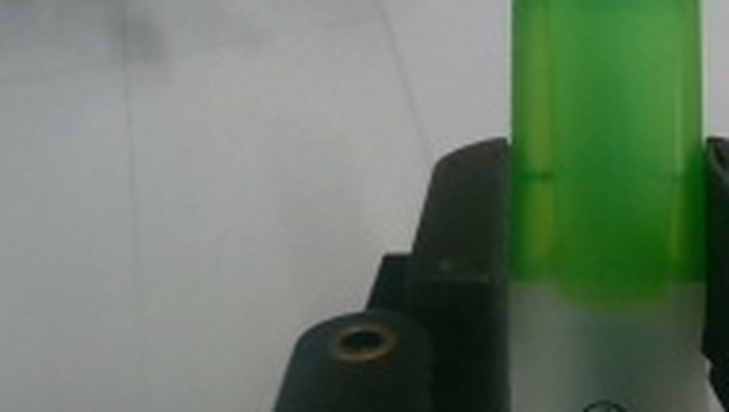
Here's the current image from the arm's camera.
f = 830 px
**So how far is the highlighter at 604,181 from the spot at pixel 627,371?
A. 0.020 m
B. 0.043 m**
A

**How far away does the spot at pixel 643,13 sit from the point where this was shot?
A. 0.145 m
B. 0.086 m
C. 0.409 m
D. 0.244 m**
B

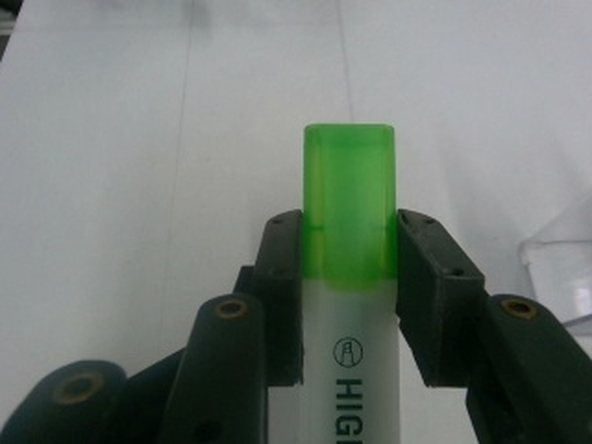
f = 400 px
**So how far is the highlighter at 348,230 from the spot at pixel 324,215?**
0.006 m

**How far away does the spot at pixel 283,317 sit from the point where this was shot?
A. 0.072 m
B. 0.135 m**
A

